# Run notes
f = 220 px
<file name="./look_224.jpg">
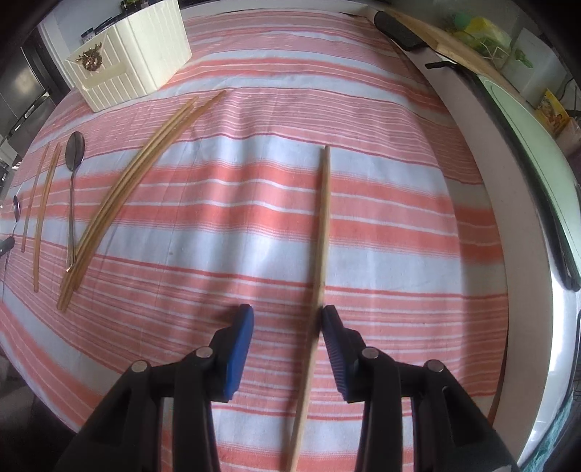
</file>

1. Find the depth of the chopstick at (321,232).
5.4 in
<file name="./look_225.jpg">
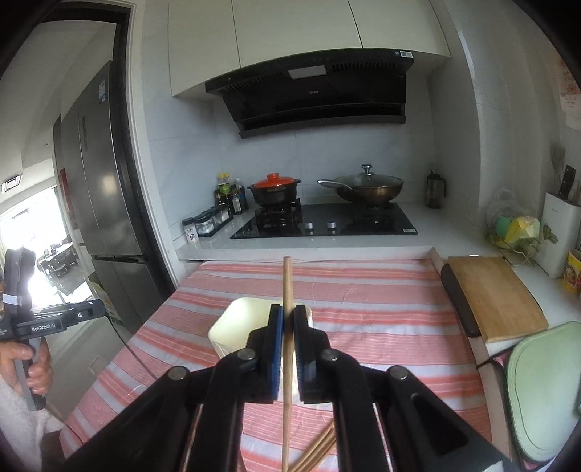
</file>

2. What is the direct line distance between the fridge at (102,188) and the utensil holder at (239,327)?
41.6 in
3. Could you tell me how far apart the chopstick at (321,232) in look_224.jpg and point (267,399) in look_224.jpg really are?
4.2 in
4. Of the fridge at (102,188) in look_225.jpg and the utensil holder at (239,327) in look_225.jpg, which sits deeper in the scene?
The fridge
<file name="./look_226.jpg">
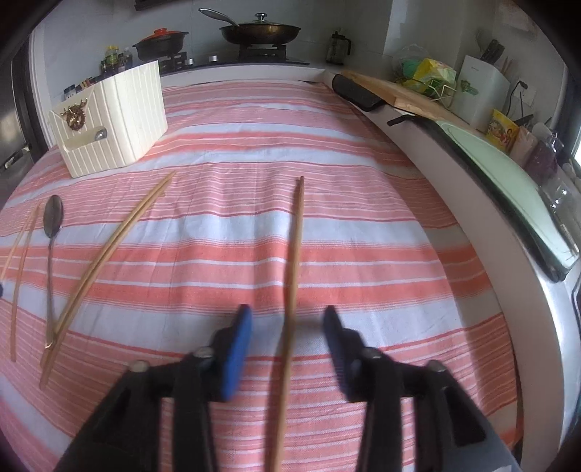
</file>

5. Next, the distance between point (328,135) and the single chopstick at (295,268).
8.9 in
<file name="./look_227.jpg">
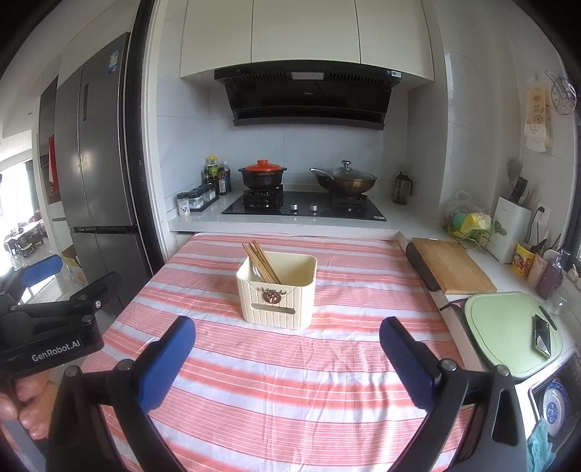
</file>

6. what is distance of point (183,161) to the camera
39.4 in
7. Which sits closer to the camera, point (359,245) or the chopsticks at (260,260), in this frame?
The chopsticks at (260,260)
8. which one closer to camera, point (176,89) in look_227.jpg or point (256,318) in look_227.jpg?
Point (256,318) in look_227.jpg
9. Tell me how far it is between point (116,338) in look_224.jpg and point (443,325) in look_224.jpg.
8.8 in
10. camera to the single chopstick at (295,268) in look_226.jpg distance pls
5.8 in
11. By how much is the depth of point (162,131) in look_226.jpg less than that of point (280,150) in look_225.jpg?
35.4 in
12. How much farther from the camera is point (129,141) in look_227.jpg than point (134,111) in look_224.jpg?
20.4 in
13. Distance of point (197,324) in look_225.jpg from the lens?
21.6 in
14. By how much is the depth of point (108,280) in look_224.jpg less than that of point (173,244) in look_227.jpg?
33.8 in
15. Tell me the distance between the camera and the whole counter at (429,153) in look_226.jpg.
8.1 in
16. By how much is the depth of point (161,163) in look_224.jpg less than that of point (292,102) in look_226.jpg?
8.1 in
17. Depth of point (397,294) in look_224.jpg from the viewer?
4.9 in
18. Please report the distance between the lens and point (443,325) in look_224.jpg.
4.5 in
